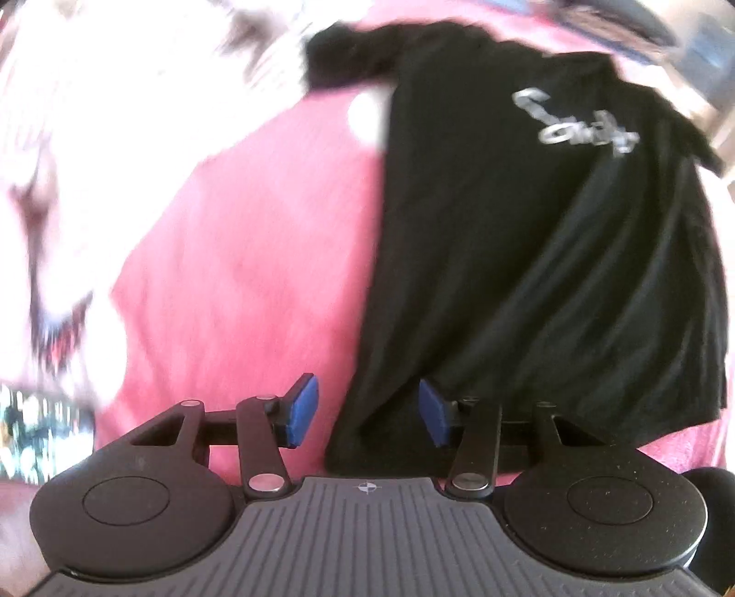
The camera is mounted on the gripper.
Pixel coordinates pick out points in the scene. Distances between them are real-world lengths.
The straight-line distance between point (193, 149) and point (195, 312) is 14.6 centimetres.
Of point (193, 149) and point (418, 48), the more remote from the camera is point (418, 48).
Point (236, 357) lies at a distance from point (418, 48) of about 39.9 centimetres.
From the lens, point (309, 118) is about 29.8 centimetres away.
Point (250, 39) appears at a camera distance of 26.5 centimetres.
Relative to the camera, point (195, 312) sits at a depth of 23.2 centimetres.
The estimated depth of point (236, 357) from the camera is 22.3 centimetres.
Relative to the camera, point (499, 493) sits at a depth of 6.0 centimetres.
